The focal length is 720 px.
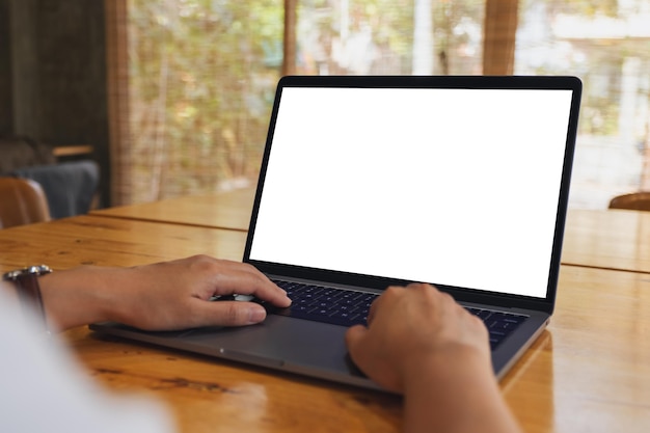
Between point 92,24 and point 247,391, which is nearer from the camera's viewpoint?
point 247,391

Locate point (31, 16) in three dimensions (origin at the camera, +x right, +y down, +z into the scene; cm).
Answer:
(-214, -146, 524)

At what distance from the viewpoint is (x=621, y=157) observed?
3707mm

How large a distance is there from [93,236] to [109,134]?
399cm

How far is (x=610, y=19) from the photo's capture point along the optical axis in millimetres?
3604

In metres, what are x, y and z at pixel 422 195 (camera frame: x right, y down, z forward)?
(0.12, -0.03, 0.88)

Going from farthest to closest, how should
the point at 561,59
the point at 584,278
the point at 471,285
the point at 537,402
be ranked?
the point at 561,59 → the point at 584,278 → the point at 471,285 → the point at 537,402

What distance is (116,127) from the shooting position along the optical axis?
4.93 metres

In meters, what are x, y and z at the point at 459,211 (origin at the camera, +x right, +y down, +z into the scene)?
(0.16, -0.01, 0.85)

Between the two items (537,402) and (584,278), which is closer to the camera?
(537,402)

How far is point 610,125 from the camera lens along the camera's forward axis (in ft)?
12.1

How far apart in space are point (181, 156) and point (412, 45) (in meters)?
1.72

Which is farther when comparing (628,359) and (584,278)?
(584,278)

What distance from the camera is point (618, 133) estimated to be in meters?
3.69

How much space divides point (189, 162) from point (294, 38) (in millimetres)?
1091

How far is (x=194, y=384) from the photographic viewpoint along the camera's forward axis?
618 mm

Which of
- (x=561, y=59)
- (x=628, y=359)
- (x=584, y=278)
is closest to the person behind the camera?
(x=628, y=359)

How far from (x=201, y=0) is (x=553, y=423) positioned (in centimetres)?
443

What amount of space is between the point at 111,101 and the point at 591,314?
453 centimetres

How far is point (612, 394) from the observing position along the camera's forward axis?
1.99 ft

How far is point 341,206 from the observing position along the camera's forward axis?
0.93 metres

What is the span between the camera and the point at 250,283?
0.77 meters

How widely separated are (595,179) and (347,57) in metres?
1.56
